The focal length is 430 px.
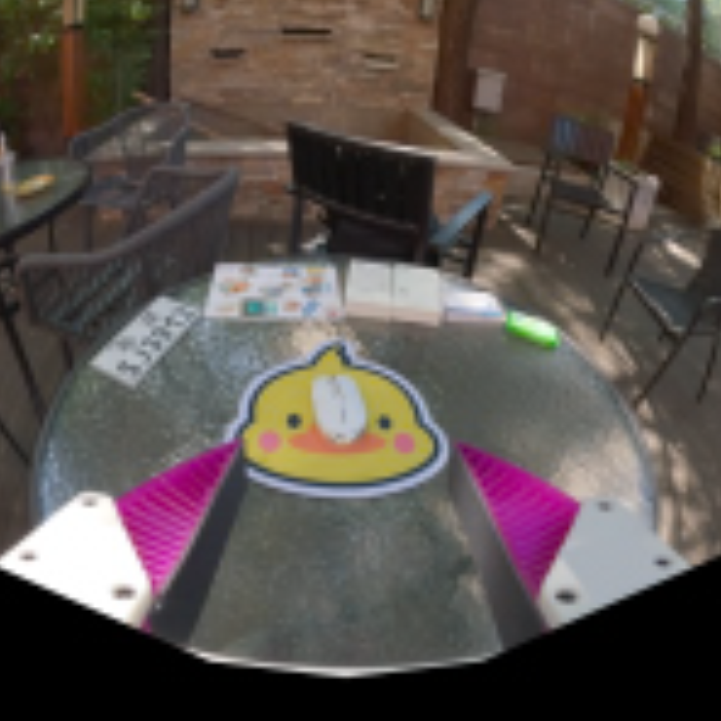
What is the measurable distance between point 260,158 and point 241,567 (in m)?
2.249

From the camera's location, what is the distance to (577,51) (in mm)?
3444

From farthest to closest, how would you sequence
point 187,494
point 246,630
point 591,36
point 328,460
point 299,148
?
point 591,36 > point 299,148 > point 328,460 > point 246,630 > point 187,494

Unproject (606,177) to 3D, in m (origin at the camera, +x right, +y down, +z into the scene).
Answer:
(1.836, -1.256, 2.537)

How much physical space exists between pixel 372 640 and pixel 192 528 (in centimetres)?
29.9

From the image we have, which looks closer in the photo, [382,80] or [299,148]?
[299,148]

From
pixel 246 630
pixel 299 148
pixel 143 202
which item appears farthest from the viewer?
pixel 143 202

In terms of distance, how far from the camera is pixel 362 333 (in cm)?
61.2

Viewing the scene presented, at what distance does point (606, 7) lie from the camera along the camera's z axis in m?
2.991

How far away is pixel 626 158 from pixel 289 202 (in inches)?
133.98

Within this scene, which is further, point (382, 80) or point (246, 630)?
point (382, 80)

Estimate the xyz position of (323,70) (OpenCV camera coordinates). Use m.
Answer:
(-0.328, -2.663, 3.285)

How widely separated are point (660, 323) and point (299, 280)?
56.65 inches

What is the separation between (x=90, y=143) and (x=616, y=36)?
555.7cm

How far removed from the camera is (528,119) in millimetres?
4045

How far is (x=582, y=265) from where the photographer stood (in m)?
2.453

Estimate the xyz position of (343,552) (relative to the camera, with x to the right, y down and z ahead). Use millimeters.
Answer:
(-15, 184, 376)

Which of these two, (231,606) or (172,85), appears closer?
(231,606)

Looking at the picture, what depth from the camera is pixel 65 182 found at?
96.3 cm

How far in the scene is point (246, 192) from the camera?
2266 millimetres

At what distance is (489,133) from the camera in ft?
13.436

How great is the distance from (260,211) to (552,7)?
4.068 m

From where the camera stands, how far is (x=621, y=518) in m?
0.095
